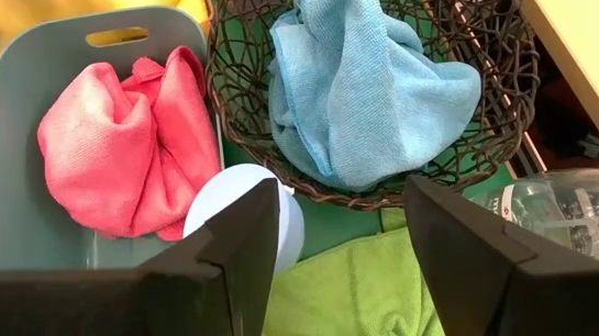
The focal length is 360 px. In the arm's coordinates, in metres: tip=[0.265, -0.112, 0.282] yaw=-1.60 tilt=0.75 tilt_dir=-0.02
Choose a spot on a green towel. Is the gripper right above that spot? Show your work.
Green towel: pixel (352, 292)
Going straight down, the gripper lands at: (317, 262)
Gap right in the picture ≈ 0.035 m
Gap up in the picture ≈ -0.029 m
Picture right, in the arm's axes = (cos(yaw), sin(yaw)) = (cos(-1.60), sin(-1.60)) = (-0.029, -1.000)
Picture up, in the arm's axes = (-sin(yaw), cos(yaw)) = (1.000, -0.029)
Move = gap right · picture right + gap up · picture up = 0.035 · (-0.029, -1.000) + (-0.029) · (1.000, -0.029) = (-0.030, -0.034) m
New position = tip + move = (0.265, -0.112) + (-0.030, -0.034) = (0.235, -0.146) m
Distance to move = √((-0.030)² + (-0.034)²) = 0.045 m
Lined up (within 0.02 m)? 0.045 ≥ 0.02, so no
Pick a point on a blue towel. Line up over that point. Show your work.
Blue towel: pixel (374, 105)
Going straight down, the gripper lands at: (317, 262)
Gap right in the picture ≈ 0.036 m
Gap up in the picture ≈ 0.093 m
Picture right, in the arm's axes = (cos(yaw), sin(yaw)) = (cos(-1.60), sin(-1.60)) = (-0.029, -1.000)
Picture up, in the arm's axes = (-sin(yaw), cos(yaw)) = (1.000, -0.029)
Move = gap right · picture right + gap up · picture up = 0.036 · (-0.029, -1.000) + 0.093 · (1.000, -0.029) = (0.092, -0.039) m
New position = tip + move = (0.265, -0.112) + (0.092, -0.039) = (0.357, -0.151) m
Distance to move = √(0.092² + (-0.039)²) = 0.100 m
Lined up before the move (within 0.02 m)? 0.100 ≥ 0.02, so no
